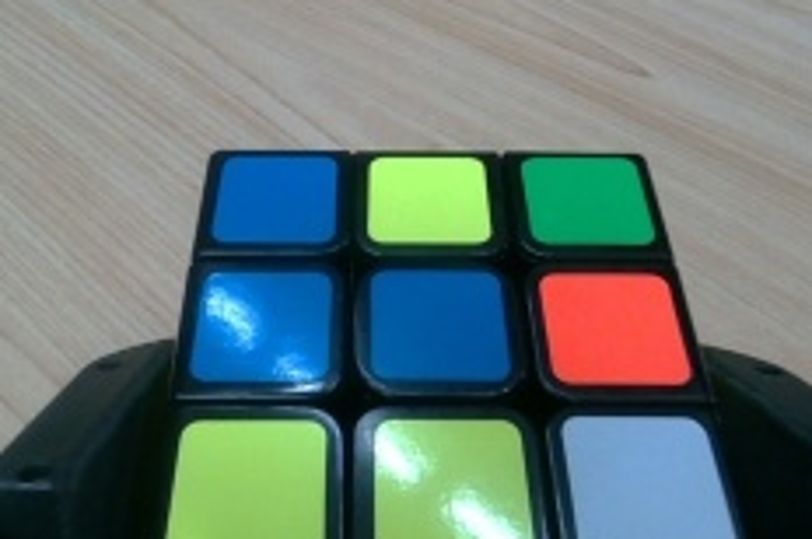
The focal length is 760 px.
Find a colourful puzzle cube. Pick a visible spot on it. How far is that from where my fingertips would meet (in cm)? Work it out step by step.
Where the fingertips would meet: pixel (408, 404), depth ≈ 11.2 cm
Colourful puzzle cube: pixel (449, 526), depth ≈ 6.3 cm
Ahead = object depth - fingertip depth = 6.3 - 11.2 = -4.9 cm
Right of the fingertips ≈ -0.1 cm
Down from the fingertips ≈ 0.7 cm
Distance = √(ahead² + right² + down²) = √((-4.9)² + (-0.1)² + 0.7²) = 5.0 cm
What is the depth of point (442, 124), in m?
0.183
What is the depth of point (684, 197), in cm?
16.9
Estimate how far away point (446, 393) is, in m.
0.071
